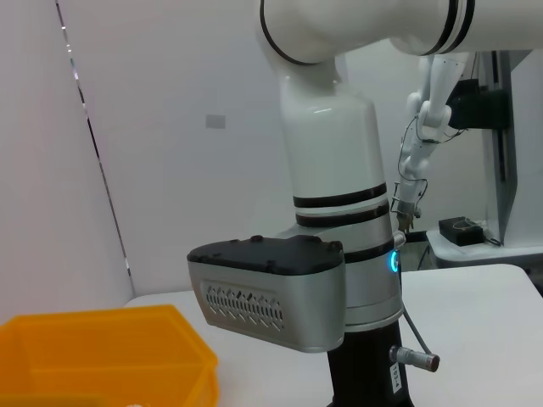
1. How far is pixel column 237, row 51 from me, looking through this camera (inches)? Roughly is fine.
It's roughly 29 inches from the lens.
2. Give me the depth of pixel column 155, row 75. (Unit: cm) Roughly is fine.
Looks like 77 centimetres.
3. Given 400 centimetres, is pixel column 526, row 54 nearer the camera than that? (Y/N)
Y.
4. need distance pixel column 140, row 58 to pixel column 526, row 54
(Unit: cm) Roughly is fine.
They're about 147 centimetres apart.
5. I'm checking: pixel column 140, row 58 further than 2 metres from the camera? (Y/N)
N.
